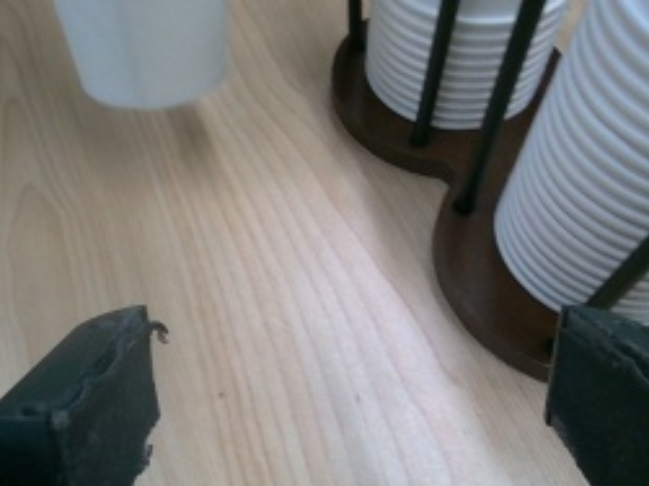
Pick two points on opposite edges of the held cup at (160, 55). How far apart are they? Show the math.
True size ≈ 5.3 cm
Edge pixels: (73, 55), (226, 55)
Apparent size = 226 - 73 = 153 px
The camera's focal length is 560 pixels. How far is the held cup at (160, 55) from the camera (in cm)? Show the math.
Depth = focal length · true size / apparent size = 560 · 5.3 / 153 = 19.4 cm
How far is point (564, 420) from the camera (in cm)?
9.4
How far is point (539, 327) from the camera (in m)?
0.192
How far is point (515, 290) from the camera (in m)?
0.198
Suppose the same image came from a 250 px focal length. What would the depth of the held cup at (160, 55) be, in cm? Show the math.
Depth = focal length · true size / apparent size = 250 · 5.3 / 153 = 8.7 cm
